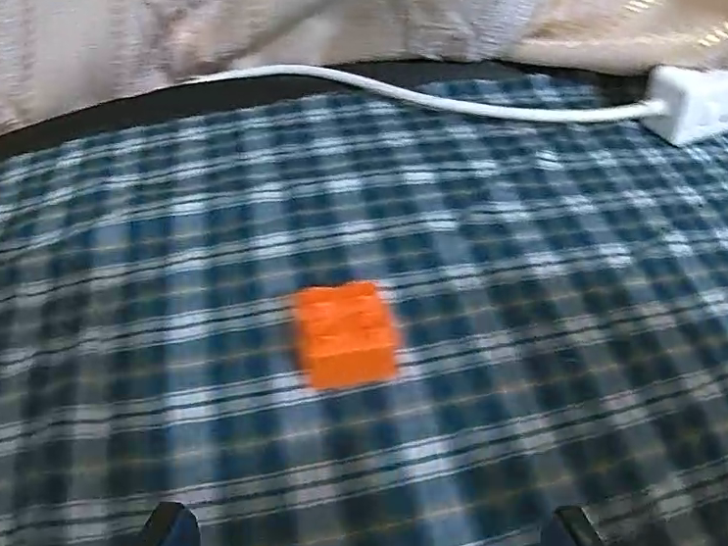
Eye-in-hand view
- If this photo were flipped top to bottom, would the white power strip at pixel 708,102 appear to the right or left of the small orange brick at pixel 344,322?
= right
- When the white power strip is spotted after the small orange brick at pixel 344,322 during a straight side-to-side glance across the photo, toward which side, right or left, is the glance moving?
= right
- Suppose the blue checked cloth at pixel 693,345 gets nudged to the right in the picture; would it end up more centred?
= no
